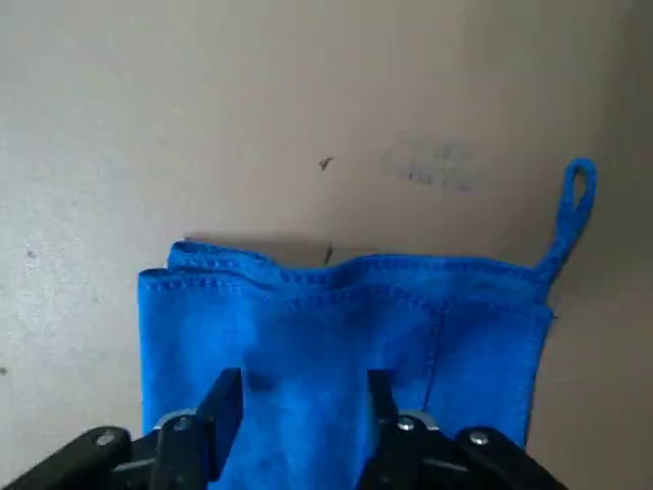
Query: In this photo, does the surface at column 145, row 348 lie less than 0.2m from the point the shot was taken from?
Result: yes
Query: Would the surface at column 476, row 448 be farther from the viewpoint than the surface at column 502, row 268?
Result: no
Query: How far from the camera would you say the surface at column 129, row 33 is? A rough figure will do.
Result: ~0.14m
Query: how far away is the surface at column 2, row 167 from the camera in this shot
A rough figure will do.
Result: ~0.15m
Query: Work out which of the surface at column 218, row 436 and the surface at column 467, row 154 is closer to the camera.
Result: the surface at column 218, row 436
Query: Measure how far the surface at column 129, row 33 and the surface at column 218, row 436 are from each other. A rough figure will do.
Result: ~0.14m
